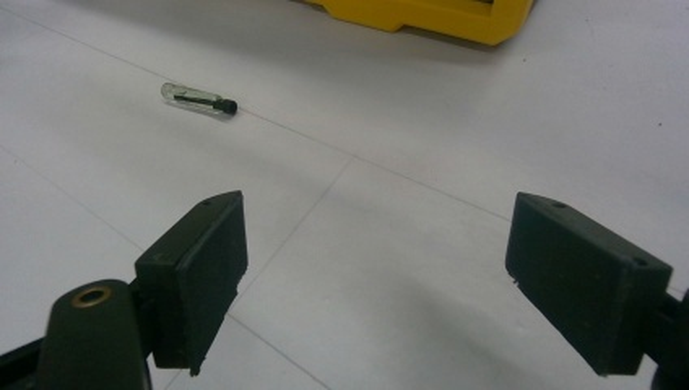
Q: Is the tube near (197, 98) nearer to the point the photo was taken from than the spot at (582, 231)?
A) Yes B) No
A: B
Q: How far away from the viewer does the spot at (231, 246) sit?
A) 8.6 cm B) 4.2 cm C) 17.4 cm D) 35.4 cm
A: A
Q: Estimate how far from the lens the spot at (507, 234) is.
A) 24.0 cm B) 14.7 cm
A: B
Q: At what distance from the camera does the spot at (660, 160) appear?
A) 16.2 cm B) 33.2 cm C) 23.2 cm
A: A
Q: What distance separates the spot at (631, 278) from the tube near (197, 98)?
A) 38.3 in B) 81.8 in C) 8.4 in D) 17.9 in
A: C
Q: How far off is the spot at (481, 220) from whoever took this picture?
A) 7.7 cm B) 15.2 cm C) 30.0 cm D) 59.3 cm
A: B
